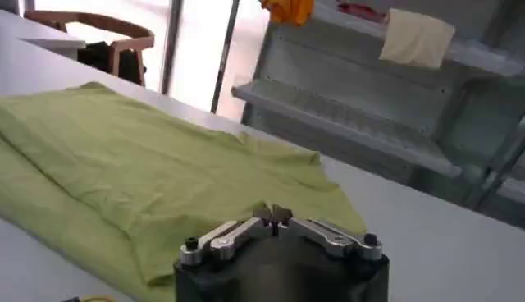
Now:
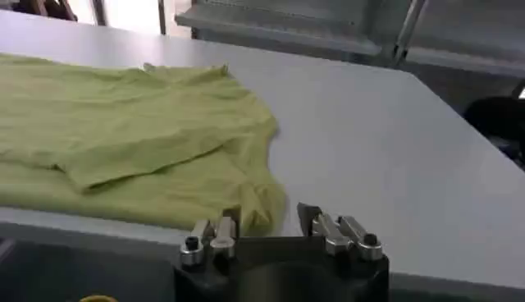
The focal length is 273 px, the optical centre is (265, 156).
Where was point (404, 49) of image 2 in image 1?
[498, 178]
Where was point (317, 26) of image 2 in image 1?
[382, 127]
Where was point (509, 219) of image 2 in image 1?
out of view
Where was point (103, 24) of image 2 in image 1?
[166, 79]
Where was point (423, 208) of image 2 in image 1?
out of view
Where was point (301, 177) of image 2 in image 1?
out of view
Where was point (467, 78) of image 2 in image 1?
out of view
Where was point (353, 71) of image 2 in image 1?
[452, 218]
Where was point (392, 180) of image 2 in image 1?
out of view
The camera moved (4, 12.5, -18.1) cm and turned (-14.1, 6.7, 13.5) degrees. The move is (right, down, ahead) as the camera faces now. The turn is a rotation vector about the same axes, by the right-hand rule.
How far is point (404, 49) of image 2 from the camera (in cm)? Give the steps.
Same point in image 1: (498, 178)
Lens distortion: small
Corrected for the turn = (498, 178) rotated by (14.1, -6.7, -13.5) degrees = (445, 63)
Parallax in x = 445 - 404 = 41 px
Pixels from centre = 445 - 265 = 180 px
Depth = (focal length * move right - pixels from centre * move ahead) / parallax = (273 * 4 - 180 * (-18.1)) / 41 = (1092 - (-3258)) / 41 = 4350 / 41 = 106.1 cm
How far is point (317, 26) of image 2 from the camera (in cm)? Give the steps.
Same point in image 1: (382, 127)
Lens distortion: small
Corrected for the turn = (382, 127) rotated by (14.1, -6.7, -13.5) degrees = (335, 35)
Parallax in x = 335 - 317 = 18 px
Pixels from centre = 335 - 265 = 70 px
Depth = (focal length * move right - pixels from centre * move ahead) / parallax = (273 * 4 - 70 * (-18.1)) / 18 = (1092 - (-1267)) / 18 = 2359 / 18 = 131.1 cm
